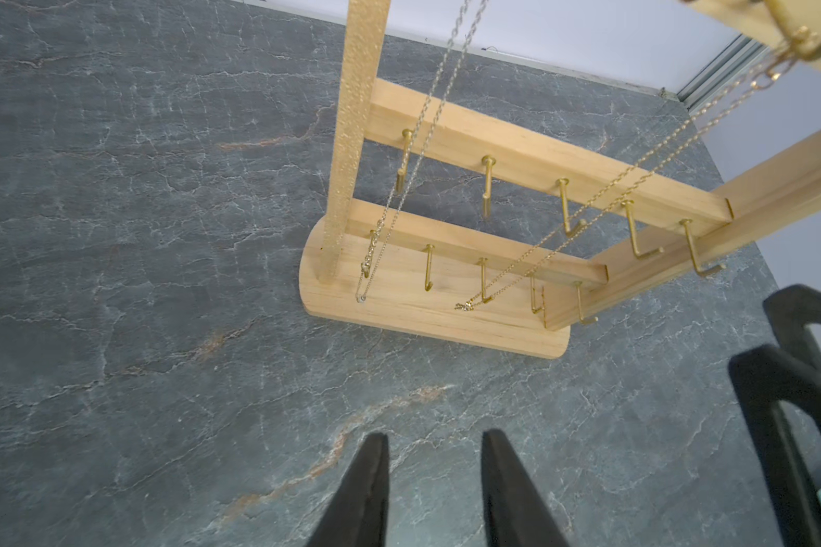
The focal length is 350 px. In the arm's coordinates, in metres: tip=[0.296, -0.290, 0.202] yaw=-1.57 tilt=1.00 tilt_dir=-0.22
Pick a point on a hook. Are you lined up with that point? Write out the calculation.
Hook: at (686, 223)
Spot straight below the gripper: (343, 454)
Error right in the image ≈ 0.151 m
Error up in the image ≈ 0.104 m
Image right, in the arm's axes = (cos(yaw), sin(yaw)) = (cos(-1.57), sin(-1.57)) = (0.001, -1.000)
Image up, in the arm's axes = (-sin(yaw), cos(yaw)) = (1.000, 0.001)
Move = error right × image right + error up × image up = 0.151 × (0.001, -1.000) + 0.104 × (1.000, 0.001) = (0.104, -0.151) m
New position = tip + move = (0.296, -0.290) + (0.104, -0.151) = (0.400, -0.441) m
Distance to move = √(0.104² + (-0.151)²) = 0.183 m
Lined up (within 0.02 m)? 0.183 ≥ 0.02, so no
